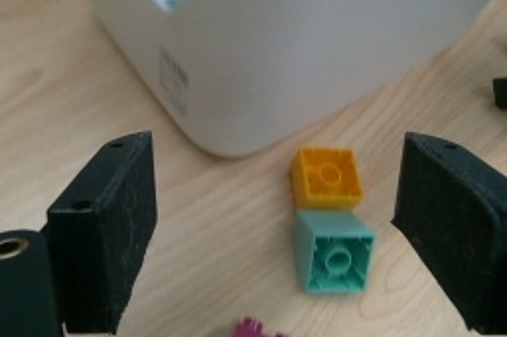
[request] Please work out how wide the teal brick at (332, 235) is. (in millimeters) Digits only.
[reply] 37
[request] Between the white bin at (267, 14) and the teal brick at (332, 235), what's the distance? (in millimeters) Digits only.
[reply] 109
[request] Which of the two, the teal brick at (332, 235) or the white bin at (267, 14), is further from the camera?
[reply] teal brick
